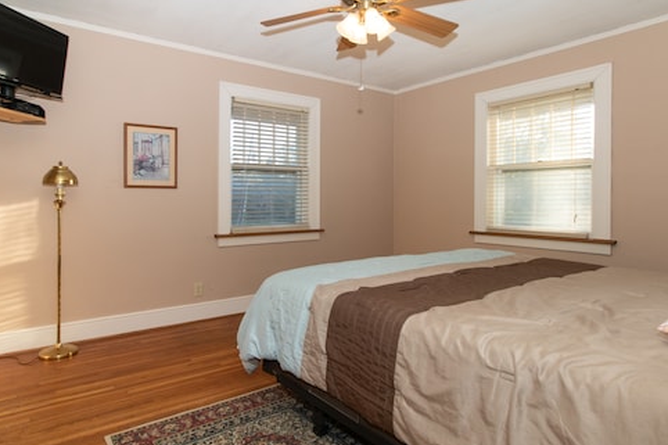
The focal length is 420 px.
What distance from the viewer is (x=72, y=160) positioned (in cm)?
299

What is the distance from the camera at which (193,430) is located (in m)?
1.95

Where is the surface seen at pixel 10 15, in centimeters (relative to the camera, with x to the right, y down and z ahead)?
(-196, -125, 231)

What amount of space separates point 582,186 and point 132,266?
3.87 m

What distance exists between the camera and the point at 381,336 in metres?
1.63

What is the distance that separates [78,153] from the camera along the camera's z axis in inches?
119

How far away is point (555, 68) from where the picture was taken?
3824 mm

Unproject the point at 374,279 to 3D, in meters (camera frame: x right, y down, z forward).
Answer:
(0.20, 0.29, 2.15)

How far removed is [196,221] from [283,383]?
6.66 ft

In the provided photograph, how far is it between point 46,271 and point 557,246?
4213 mm

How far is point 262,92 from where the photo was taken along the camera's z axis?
402 centimetres

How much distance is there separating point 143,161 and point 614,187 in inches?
151

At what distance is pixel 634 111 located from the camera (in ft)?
11.3

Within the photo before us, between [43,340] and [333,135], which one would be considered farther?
[333,135]

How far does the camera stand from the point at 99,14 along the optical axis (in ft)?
9.42

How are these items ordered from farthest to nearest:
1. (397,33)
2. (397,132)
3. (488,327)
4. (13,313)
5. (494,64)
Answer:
(397,132)
(494,64)
(397,33)
(13,313)
(488,327)

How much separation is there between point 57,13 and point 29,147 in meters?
1.00

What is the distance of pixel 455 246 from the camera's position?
4.61 metres

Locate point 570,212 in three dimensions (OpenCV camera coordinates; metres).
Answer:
(2.03, -0.09, 3.84)

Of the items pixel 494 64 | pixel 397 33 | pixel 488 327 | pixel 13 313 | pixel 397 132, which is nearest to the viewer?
pixel 488 327

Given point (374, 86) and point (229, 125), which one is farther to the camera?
point (374, 86)

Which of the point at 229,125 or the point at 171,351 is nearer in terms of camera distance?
the point at 171,351

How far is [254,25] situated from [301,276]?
2111 millimetres
